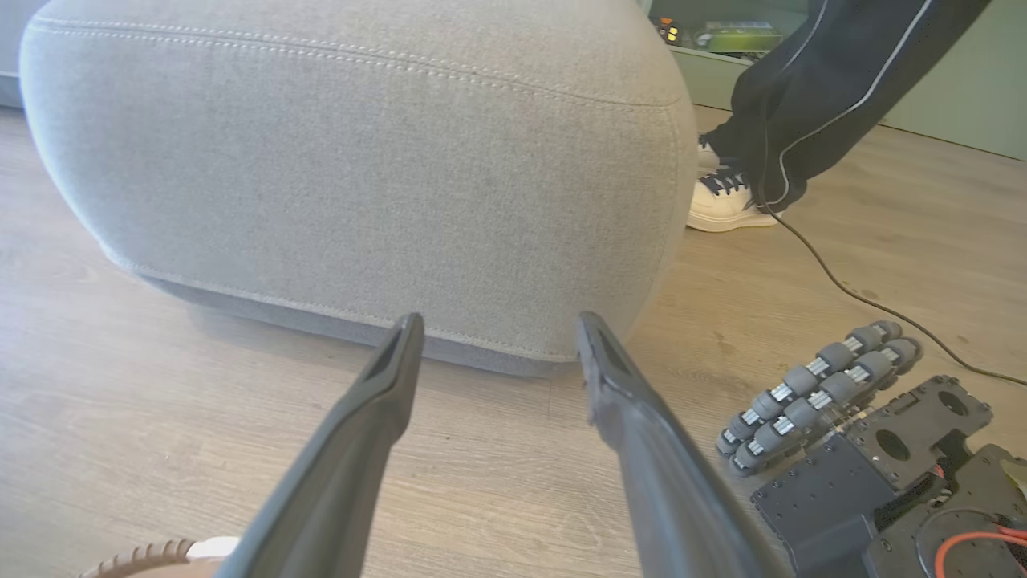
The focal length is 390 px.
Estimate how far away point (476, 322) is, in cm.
34.3
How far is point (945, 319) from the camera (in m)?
0.68
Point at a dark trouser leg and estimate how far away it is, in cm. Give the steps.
Location: (817, 88)
Endpoints: (810, 37), (886, 112)
Size in the image = sqrt((886 - 810)^2 + (112 - 37)^2) = 107 px
True size: about 16.4 cm
Distance from the camera = focal length * true size / size in the image = 390 * 16.4 / 107 = 59.8 cm
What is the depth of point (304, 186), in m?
0.28
